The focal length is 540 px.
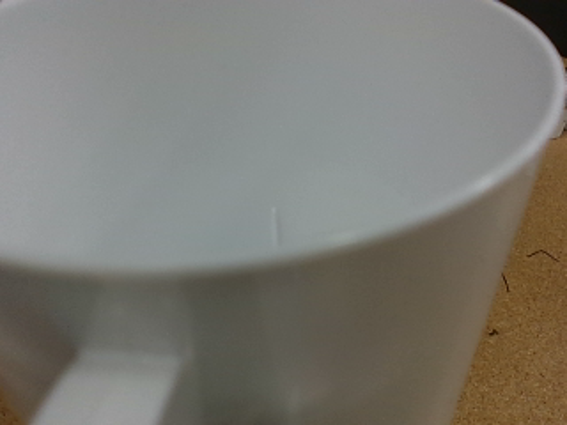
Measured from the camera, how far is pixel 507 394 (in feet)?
1.241

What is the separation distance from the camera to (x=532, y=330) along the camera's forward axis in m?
0.426

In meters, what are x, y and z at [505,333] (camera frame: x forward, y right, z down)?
(0.423, 0.165, 0.094)

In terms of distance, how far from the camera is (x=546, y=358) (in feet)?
1.324

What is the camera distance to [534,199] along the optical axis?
1.882 ft

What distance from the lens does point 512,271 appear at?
0.482 meters

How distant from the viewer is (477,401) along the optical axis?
375 mm

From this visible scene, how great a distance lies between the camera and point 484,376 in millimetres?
391

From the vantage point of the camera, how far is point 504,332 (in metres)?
0.425

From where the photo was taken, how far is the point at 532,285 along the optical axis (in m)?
0.466
